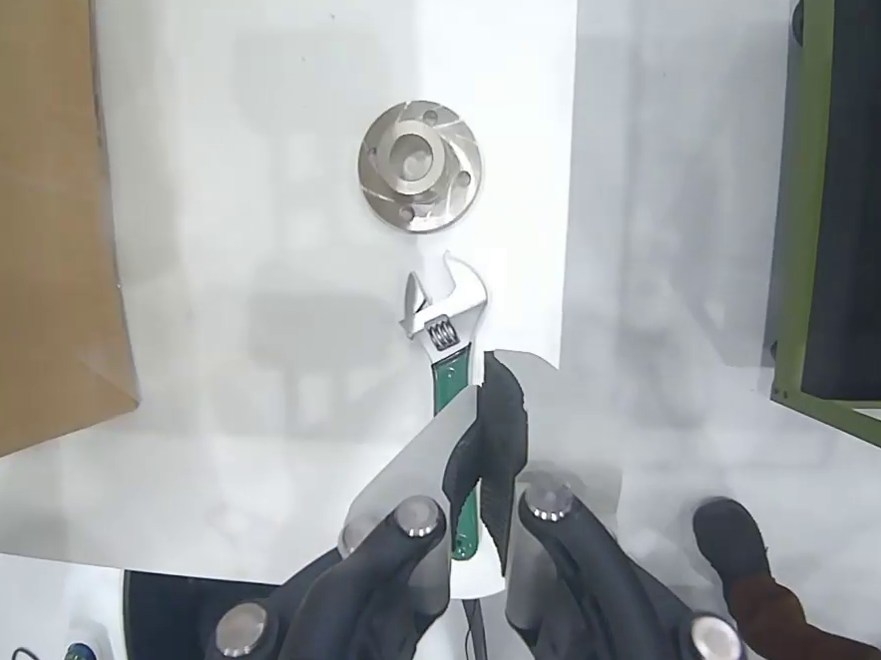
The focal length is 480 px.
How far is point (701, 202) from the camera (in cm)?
75.3
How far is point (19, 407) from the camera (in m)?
0.192
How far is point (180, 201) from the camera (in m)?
0.235
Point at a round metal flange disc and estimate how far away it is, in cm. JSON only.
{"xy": [420, 157], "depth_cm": 20.7}
